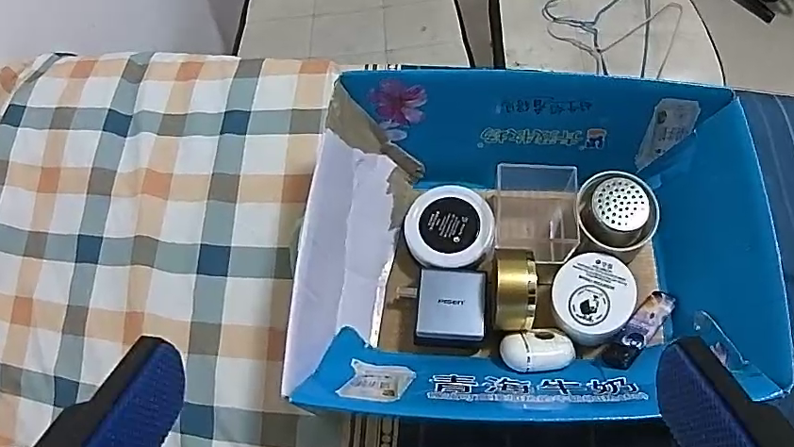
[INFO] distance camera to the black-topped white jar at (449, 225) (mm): 478
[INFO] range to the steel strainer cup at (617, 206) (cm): 44
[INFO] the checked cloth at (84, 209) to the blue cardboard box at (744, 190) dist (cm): 62
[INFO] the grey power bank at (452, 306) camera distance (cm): 44
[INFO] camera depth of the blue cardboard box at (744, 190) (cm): 41
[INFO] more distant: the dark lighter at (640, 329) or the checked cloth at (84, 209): checked cloth
